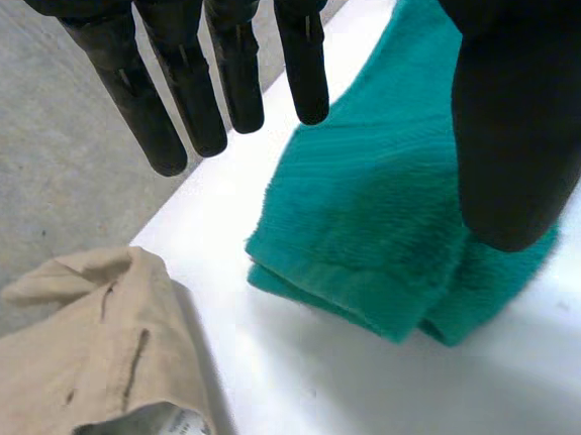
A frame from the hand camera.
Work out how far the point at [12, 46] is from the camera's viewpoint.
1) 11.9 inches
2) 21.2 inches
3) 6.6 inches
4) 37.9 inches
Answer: 2
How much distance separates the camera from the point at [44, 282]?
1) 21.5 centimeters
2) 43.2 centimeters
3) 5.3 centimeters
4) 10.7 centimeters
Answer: 2
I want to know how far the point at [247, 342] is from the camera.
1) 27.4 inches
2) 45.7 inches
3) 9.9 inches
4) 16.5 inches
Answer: 3
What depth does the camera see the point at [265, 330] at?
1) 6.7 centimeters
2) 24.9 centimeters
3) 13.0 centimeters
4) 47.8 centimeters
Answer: 2
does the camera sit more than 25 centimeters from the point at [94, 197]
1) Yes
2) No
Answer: 1
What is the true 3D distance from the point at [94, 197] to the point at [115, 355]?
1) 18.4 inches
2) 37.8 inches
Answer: 1
